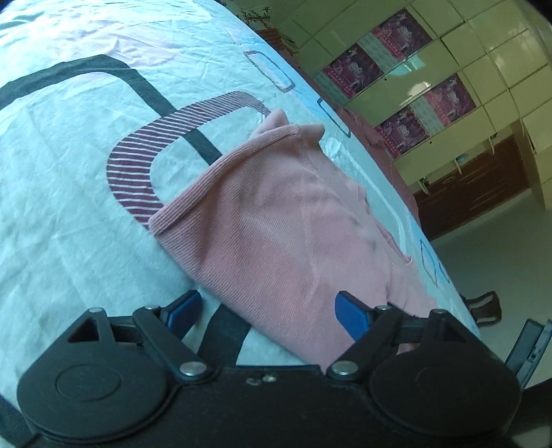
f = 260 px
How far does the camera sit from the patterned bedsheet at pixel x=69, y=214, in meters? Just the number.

0.106

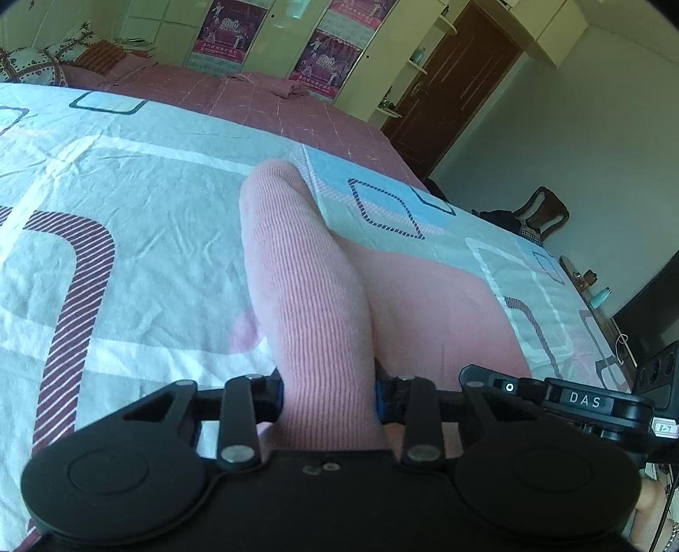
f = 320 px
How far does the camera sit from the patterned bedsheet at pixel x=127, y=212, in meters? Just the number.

0.207

